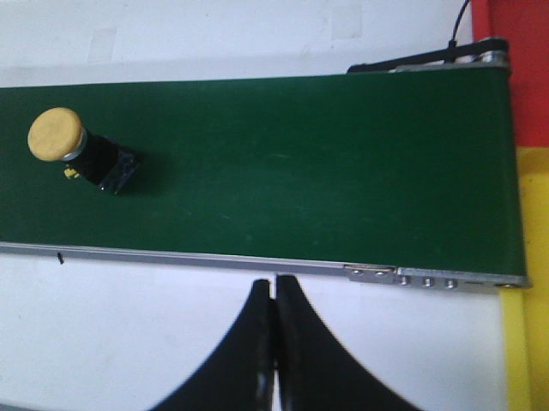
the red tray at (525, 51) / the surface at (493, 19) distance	0.04 m.
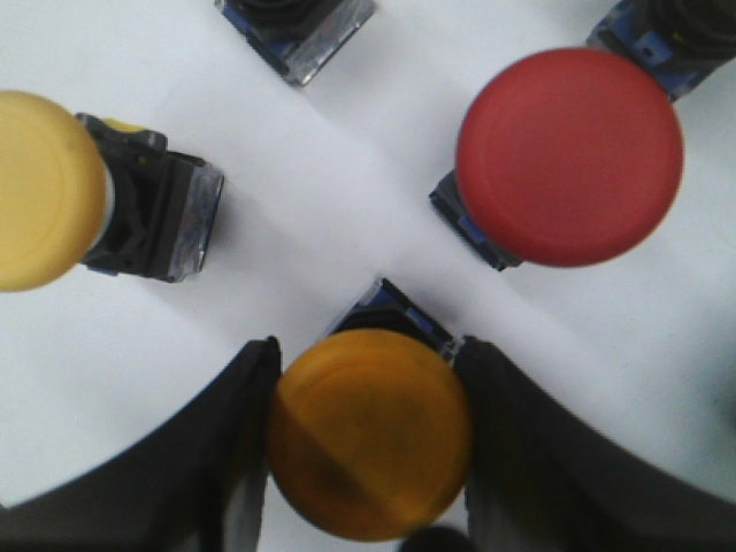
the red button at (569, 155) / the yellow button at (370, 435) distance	0.06 m.
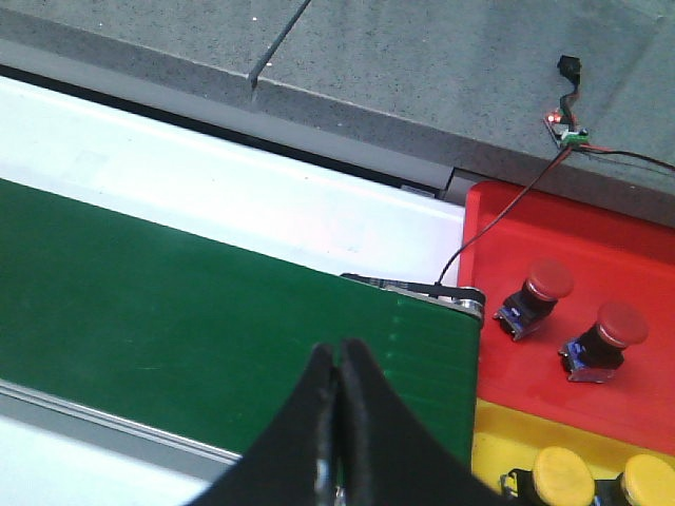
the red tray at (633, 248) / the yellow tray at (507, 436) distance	0.27 m.
